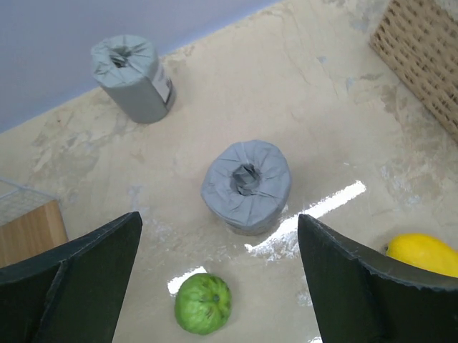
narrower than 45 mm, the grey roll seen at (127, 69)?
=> no
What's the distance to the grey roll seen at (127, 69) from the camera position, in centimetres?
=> Somewhere near 41 cm.
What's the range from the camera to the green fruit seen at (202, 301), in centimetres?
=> It's about 33 cm away.
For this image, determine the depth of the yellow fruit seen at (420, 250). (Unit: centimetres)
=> 34 cm or so.
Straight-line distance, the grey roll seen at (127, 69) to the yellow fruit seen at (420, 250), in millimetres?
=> roughly 469 mm
